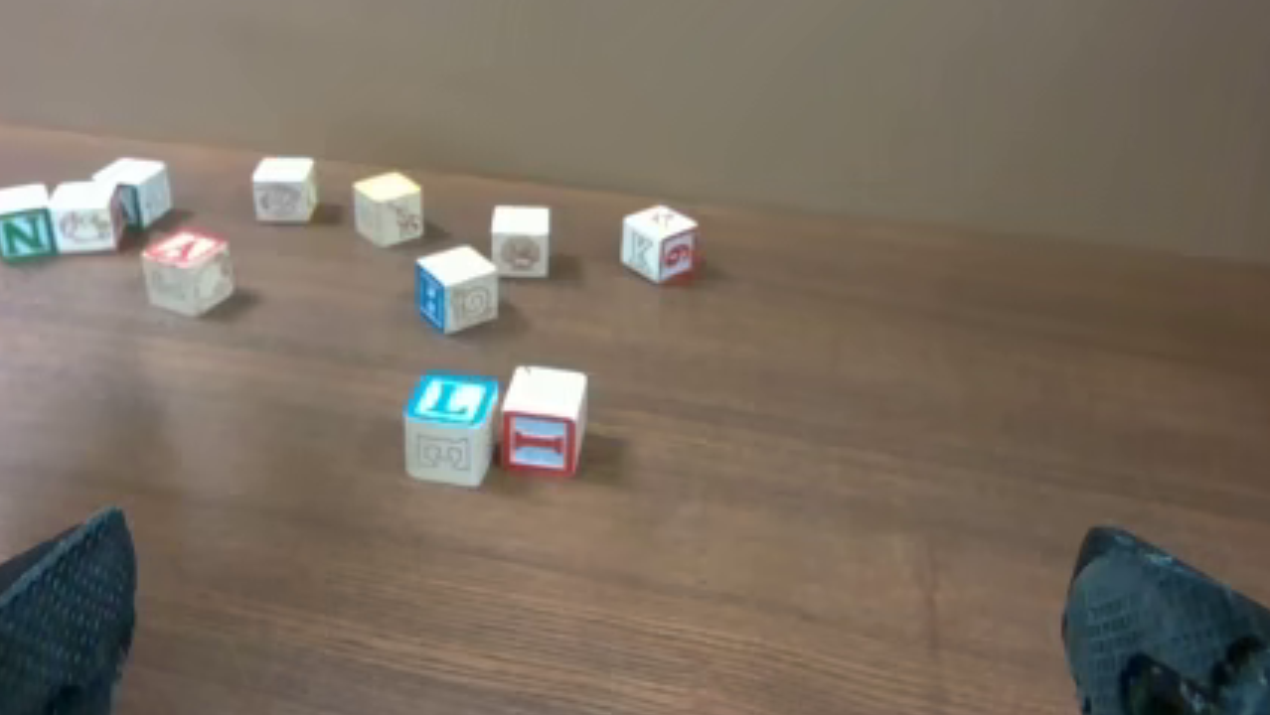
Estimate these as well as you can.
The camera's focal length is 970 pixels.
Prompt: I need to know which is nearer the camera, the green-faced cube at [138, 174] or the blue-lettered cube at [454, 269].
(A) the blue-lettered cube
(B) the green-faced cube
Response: (A)

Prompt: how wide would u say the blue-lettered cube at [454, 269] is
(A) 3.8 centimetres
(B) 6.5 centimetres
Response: (A)

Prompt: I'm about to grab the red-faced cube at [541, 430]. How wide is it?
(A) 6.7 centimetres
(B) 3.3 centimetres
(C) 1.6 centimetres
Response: (B)

